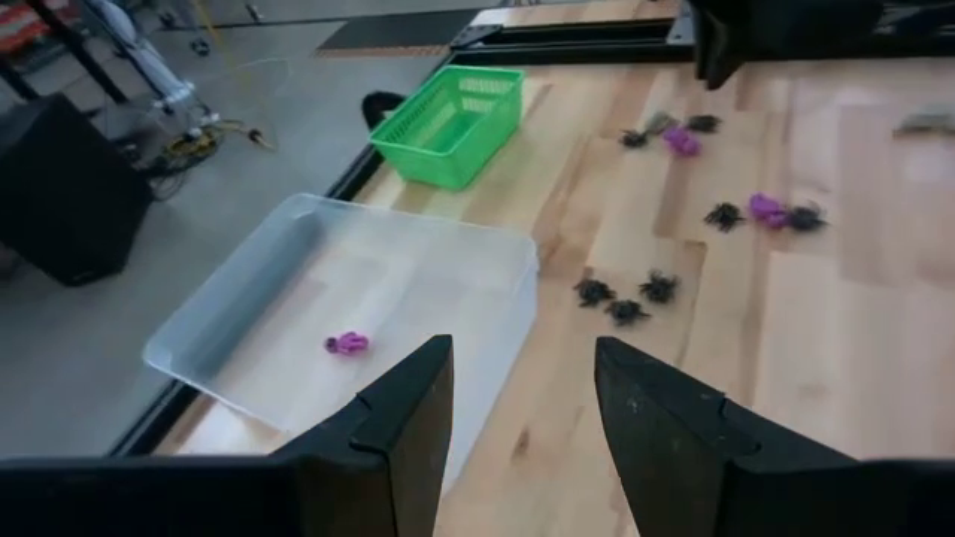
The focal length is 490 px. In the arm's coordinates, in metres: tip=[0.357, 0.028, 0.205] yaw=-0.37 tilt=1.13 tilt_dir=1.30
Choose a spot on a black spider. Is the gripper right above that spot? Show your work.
Black spider: at (658, 290)
Where the gripper would land: below the picture
Gap right in the picture ~ 0.082 m
Gap up in the picture ~ 0.180 m
Picture right, in the arm's axes = (cos(yaw), sin(yaw)) = (cos(-0.37), sin(-0.37)) = (0.932, -0.362)
Picture up, in the arm's axes = (-sin(yaw), cos(yaw)) = (0.362, 0.932)
Move = gap right * picture right + gap up * picture up = 0.082 * (0.932, -0.362) + 0.180 * (0.362, 0.932) = (0.142, 0.138) m
Goal = tip + move = (0.357, 0.028) + (0.142, 0.138) = (0.499, 0.166) m
Distance to move = sqrt(0.142**2 + 0.138**2) = 0.198 m
Lined up (within 0.02 m)? 0.198 >= 0.02, so no
